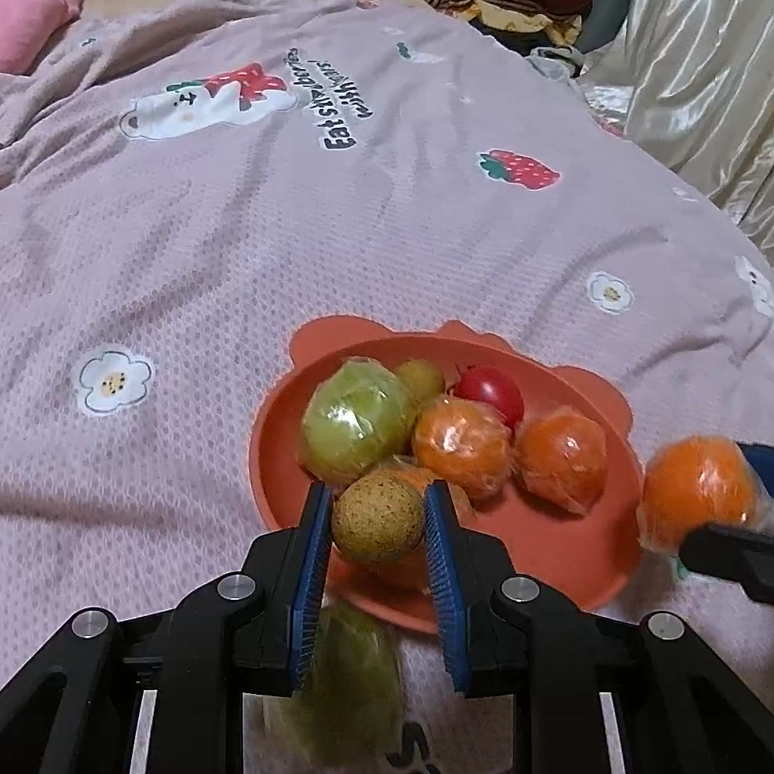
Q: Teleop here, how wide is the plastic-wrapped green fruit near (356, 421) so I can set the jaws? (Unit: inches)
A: 1.8in
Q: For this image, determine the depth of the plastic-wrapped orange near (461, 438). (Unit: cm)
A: 17.2cm
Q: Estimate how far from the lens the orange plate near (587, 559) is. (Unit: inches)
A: 6.6in
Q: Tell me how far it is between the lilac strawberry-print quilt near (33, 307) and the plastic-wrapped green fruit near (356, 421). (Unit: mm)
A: 161mm
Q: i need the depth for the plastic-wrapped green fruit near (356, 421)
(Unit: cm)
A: 16.4cm
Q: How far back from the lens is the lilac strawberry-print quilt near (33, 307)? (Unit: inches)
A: 7.2in
